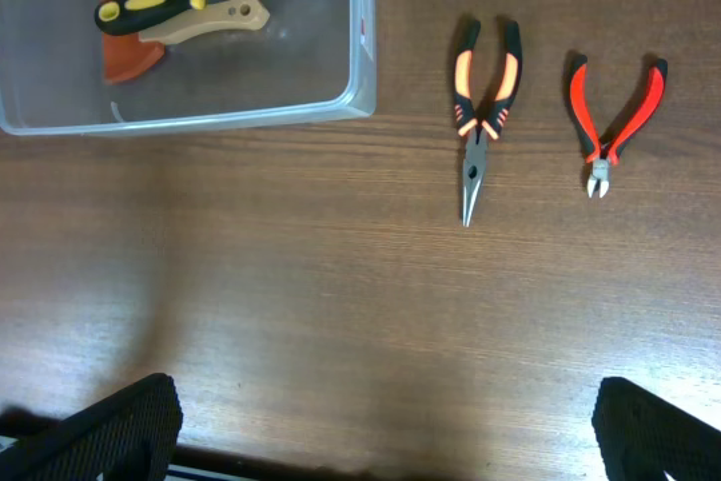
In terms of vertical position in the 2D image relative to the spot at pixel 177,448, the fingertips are further up.
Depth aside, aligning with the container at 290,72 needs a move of 92 mm left and 45 mm up.
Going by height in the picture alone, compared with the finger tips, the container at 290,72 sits higher.
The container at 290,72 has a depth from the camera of 403 mm.
